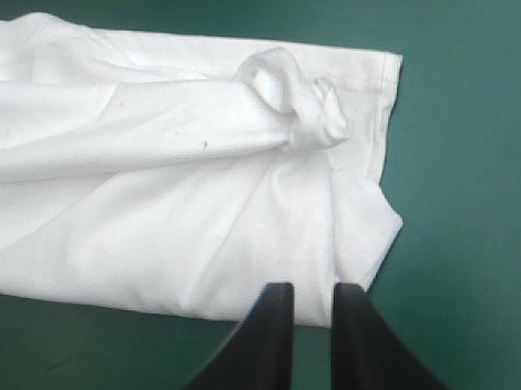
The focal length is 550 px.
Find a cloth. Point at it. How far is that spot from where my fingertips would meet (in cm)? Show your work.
Where the fingertips would meet: at (311, 322), depth: about 12.2 cm
Cloth: at (141, 171), depth: about 29.3 cm
Forward = object depth - fingertip depth = 29.3 - 12.2 = 17.1 cm
Right of the fingertips: about -8.9 cm
Down from the fingertips: about -3.6 cm
Straight-line distance = sqrt(forward^2 + right^2 + down^2) = sqrt(17.1^2 + (-8.9)^2 + (-3.6)^2) = 19.6 cm
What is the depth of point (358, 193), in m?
0.267
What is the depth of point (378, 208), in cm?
26.3
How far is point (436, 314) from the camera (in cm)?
25.2
